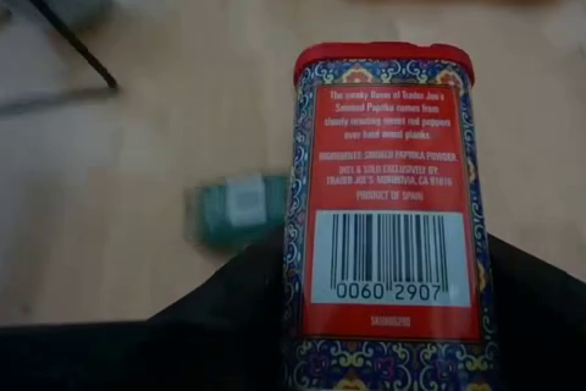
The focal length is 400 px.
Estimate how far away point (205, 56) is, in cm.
38.1
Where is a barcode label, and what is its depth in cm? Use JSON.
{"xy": [388, 255], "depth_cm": 7.7}
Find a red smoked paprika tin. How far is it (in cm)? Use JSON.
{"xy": [392, 329], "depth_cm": 7.2}
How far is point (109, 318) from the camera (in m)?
0.271
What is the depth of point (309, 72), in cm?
9.7
